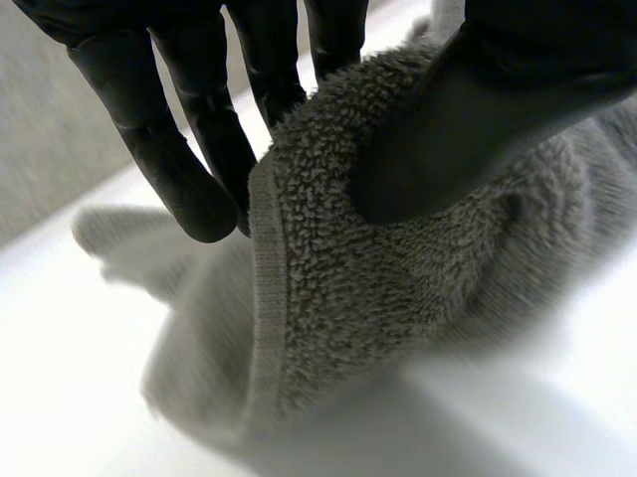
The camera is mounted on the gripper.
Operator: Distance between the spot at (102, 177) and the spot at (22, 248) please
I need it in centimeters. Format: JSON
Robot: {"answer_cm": 16.3}
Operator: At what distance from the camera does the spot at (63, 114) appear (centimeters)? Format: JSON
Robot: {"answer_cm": 60.2}
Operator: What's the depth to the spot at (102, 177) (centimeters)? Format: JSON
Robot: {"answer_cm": 65.7}
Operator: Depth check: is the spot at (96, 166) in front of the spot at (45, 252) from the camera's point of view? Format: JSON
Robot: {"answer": false}
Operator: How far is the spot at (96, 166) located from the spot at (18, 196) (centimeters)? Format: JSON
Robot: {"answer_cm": 11.9}
